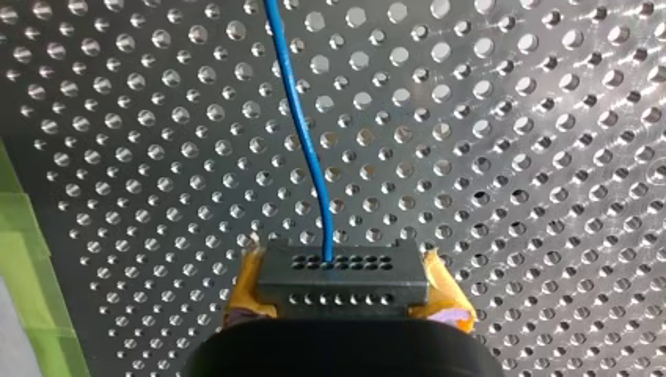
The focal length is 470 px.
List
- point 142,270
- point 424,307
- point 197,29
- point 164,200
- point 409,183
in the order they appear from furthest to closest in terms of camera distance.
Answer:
point 142,270 → point 164,200 → point 409,183 → point 197,29 → point 424,307

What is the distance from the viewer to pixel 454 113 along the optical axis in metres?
0.243

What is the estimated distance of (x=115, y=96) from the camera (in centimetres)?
26.0

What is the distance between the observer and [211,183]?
27.6 cm

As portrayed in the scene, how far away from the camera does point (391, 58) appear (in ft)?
0.768

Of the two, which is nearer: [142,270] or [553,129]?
[553,129]

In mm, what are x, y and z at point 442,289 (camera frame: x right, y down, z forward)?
(26, 22, 116)

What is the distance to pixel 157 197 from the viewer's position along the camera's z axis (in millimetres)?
288

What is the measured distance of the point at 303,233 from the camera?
28.5 cm

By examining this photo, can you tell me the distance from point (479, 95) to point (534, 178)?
5.6 centimetres

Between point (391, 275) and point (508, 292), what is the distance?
19.9cm

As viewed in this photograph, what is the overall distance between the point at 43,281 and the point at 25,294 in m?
0.020

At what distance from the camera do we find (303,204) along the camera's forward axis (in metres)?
0.280

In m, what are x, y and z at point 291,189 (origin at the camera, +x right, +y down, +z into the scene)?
(-0.025, -0.007, 0.272)

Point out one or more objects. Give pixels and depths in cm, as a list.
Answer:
- black connector (343, 278): 11.3 cm

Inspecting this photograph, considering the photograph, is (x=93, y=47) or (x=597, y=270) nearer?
(x=93, y=47)

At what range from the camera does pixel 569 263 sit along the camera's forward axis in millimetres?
273

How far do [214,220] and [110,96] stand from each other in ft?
0.292
